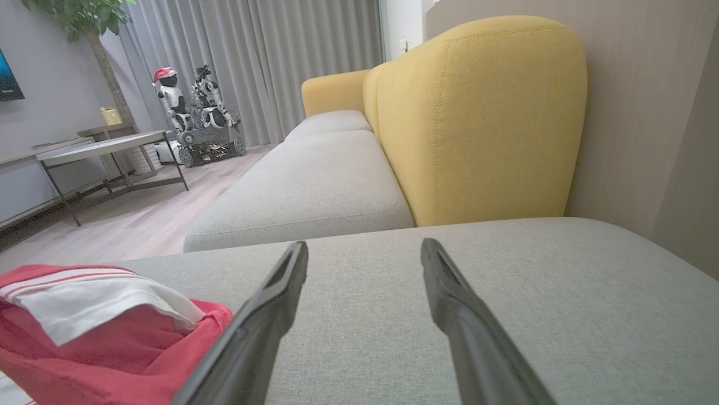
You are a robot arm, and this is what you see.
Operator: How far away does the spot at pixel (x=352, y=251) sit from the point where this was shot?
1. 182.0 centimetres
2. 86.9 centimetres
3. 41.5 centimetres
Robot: 3
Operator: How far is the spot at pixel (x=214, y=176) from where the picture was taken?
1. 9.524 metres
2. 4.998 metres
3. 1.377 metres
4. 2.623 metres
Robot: 4
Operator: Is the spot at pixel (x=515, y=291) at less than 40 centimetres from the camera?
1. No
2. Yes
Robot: 2
